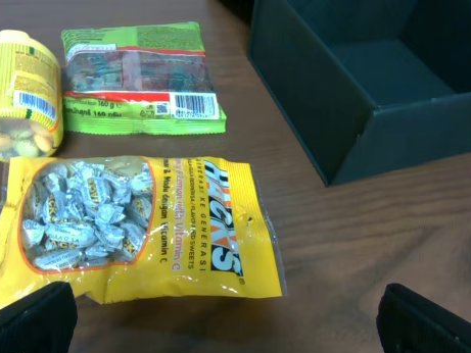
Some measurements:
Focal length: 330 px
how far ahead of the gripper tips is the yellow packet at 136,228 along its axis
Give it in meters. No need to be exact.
It's 0.09 m.
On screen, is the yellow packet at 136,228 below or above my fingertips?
The yellow packet at 136,228 appears above the fingertips in the picture.
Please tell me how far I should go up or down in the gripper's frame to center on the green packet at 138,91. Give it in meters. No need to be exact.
The gripper should go 0.02 m up.
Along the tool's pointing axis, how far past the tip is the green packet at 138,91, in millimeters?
Roughly 201 mm.
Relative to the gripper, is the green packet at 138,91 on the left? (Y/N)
Y
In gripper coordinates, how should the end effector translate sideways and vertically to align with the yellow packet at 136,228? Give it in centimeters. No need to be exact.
It's 5 cm left and 4 cm down.
